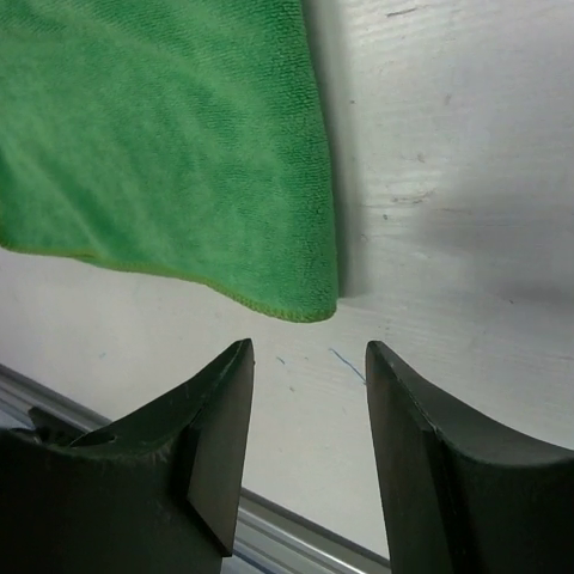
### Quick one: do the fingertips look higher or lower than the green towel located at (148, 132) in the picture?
lower

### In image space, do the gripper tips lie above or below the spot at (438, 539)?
above

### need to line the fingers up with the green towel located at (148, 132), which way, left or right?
left

